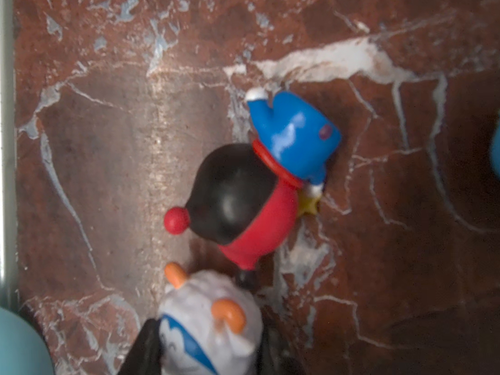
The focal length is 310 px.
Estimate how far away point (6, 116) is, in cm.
12.0
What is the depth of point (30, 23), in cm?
11.6
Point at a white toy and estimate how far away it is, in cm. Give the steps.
Position in the image: (209, 313)
Opposite edges: (160, 340), (256, 355)
Size in the image = sqrt((256 - 160)^2 + (355 - 340)^2) = 97 px
True size ≈ 2.5 cm
Depth = focal length * true size / size in the image = 310 * 2.5 / 97 = 8.0 cm
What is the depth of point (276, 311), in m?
0.101
